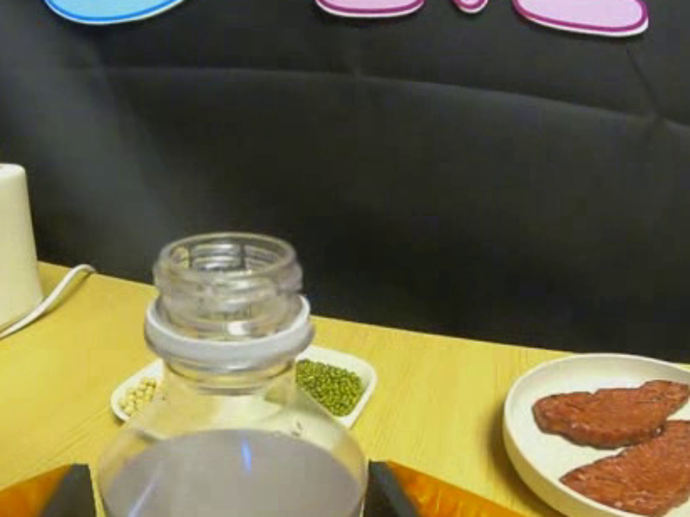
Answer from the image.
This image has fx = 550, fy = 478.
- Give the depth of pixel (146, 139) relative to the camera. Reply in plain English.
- In this image, the depth of pixel (146, 139) is roughly 59.5 centimetres.
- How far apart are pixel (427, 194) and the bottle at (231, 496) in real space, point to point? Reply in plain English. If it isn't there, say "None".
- The straight-line distance between pixel (427, 194) and the bottle at (231, 496) is 48.2 centimetres.
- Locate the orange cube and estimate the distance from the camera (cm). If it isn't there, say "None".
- None
